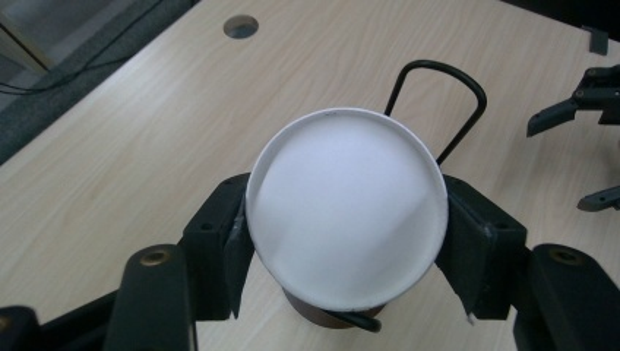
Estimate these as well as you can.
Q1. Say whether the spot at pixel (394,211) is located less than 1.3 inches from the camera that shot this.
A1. no

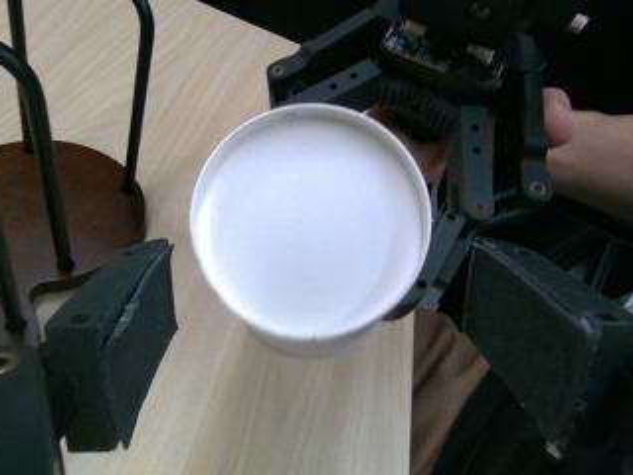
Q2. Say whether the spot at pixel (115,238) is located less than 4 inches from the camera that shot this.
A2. no

